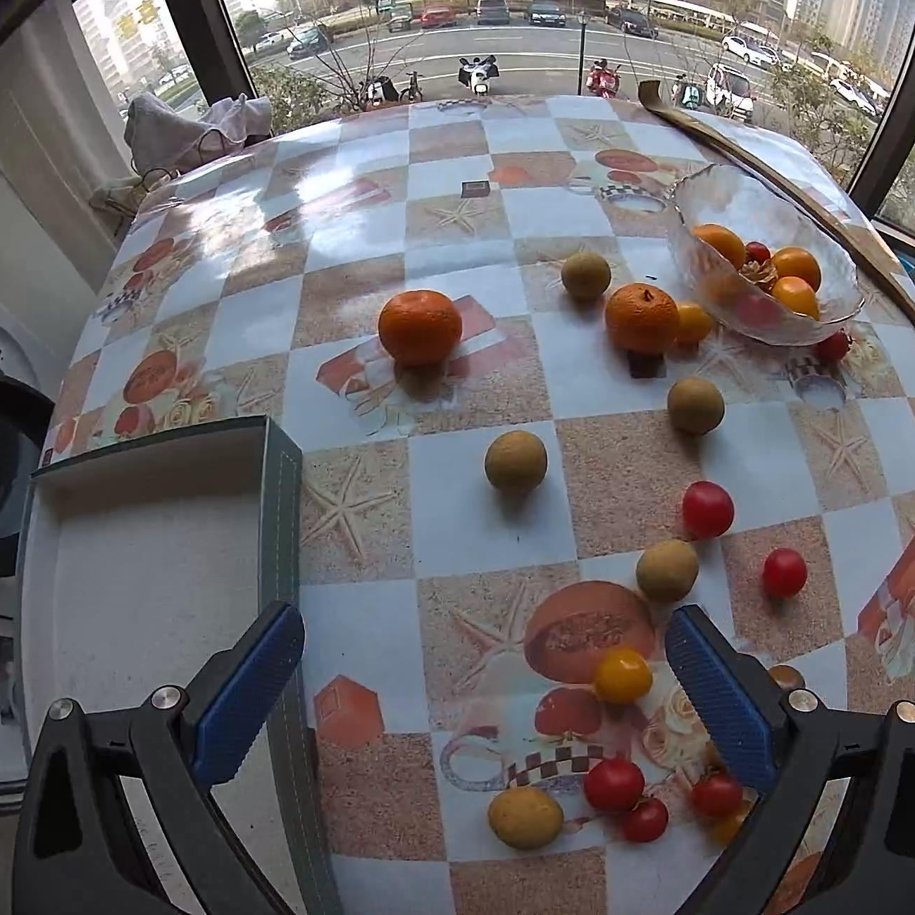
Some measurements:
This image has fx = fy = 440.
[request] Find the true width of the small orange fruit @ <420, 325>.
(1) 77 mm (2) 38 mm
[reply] 2
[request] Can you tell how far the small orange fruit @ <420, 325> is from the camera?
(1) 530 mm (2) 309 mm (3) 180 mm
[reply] 3
